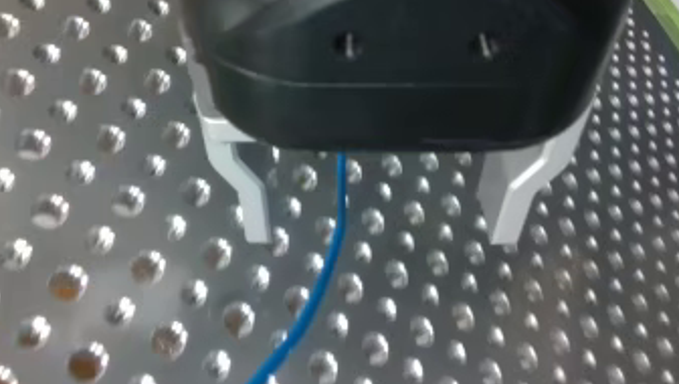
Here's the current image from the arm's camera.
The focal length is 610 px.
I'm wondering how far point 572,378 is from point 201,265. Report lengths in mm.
142 millimeters
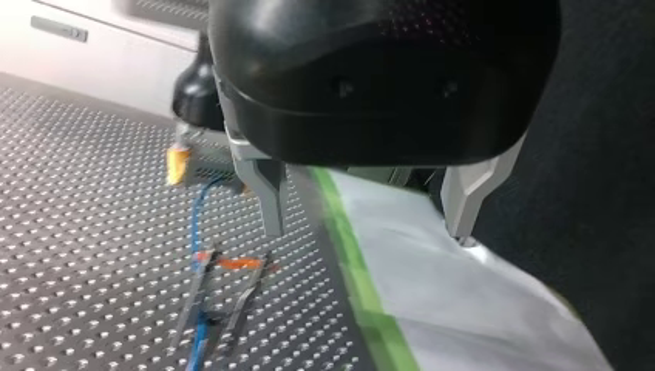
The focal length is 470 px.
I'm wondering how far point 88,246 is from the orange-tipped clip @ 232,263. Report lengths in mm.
287 millimeters
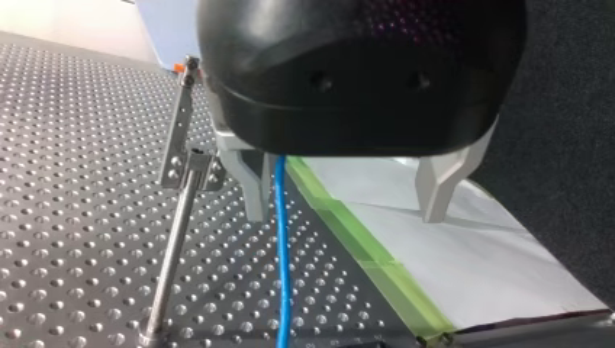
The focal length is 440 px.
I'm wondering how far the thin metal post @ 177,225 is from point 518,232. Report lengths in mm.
581 millimeters
